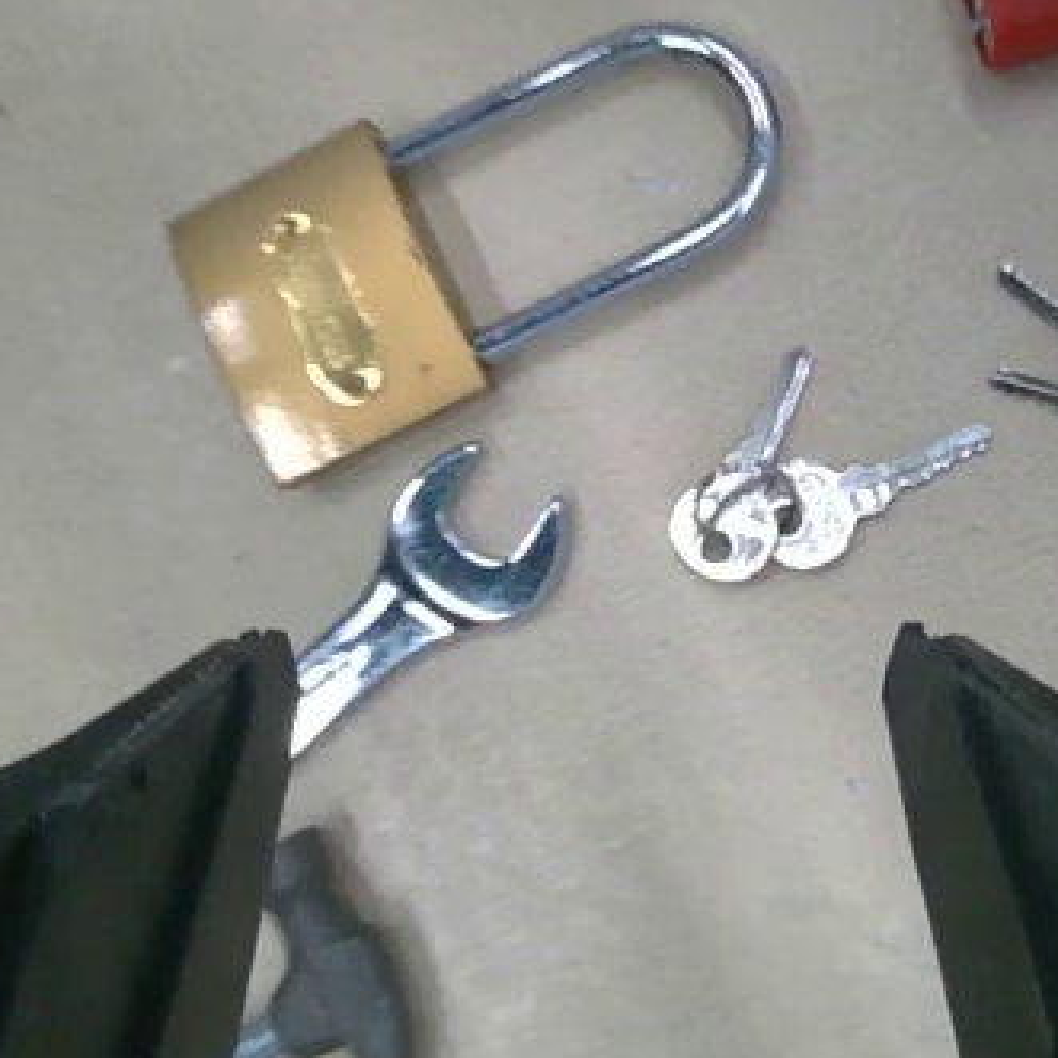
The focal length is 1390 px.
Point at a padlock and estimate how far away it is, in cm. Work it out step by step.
Position in the image: (346, 353)
Endpoints: (214, 360), (769, 82)
Size in the image = √((769 - 214)² + (360 - 82)²) = 621 px
Physical size ≈ 11.5 cm
Depth = focal length · physical size / size in the image = 1390 · 11.5 / 621 = 25.7 cm
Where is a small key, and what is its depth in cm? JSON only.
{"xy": [845, 497], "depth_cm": 25.4}
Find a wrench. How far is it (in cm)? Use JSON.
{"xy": [442, 589], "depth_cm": 26.0}
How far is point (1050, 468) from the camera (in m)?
0.25
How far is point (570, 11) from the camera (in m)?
0.27
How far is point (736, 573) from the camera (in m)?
0.26
